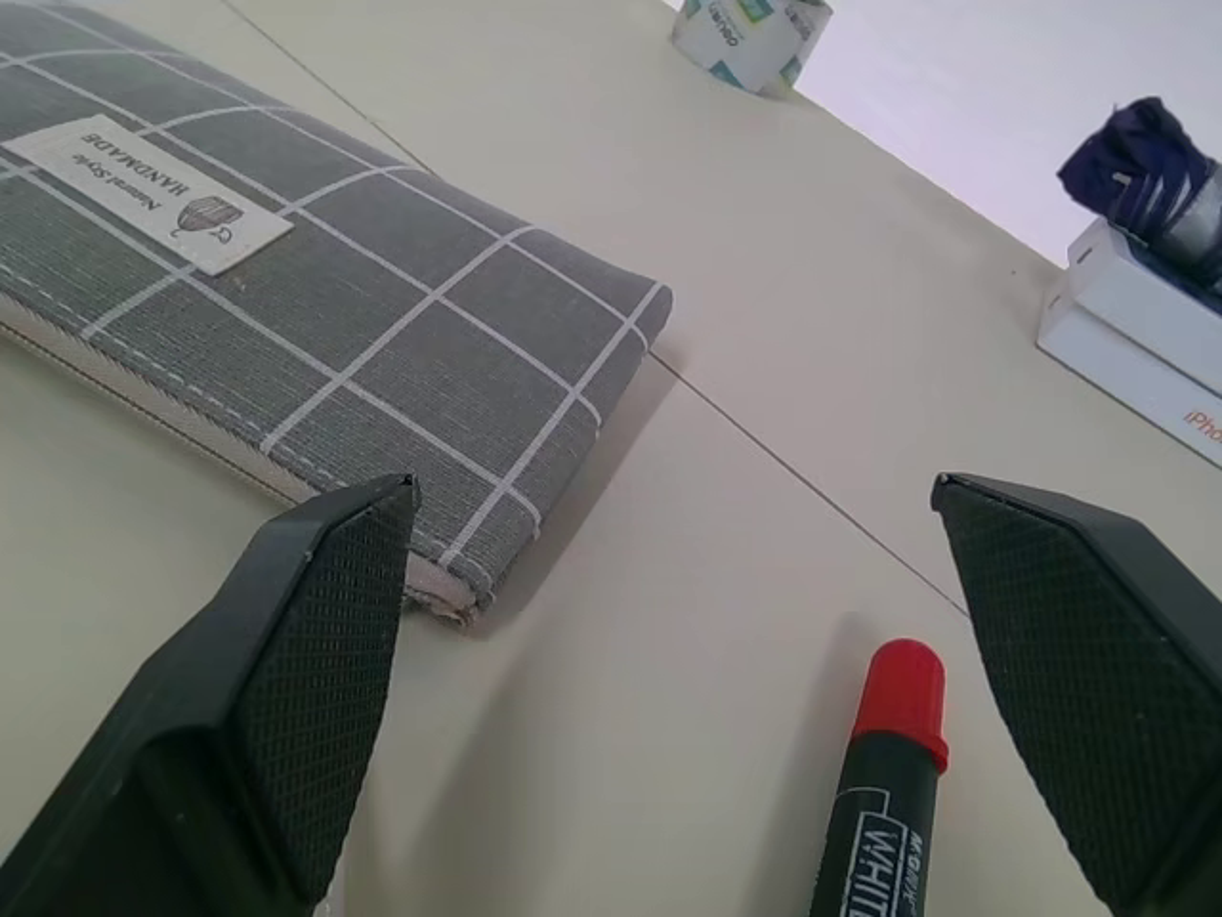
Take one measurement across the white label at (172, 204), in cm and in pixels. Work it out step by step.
Physical size ≈ 5.5 cm
Edges: (43, 130), (254, 251)
Size in the image = √((254 - 43)² + (251 - 130)²) = 243 px
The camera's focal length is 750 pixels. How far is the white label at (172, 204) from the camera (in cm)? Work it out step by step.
Depth = focal length · physical size / size in the image = 750 · 5.5 / 243 = 17.0 cm
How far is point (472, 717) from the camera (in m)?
0.132
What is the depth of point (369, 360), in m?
0.156
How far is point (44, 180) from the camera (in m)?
0.152
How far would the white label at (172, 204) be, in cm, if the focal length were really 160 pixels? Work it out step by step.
Depth = focal length · physical size / size in the image = 160 · 5.5 / 243 = 3.6 cm
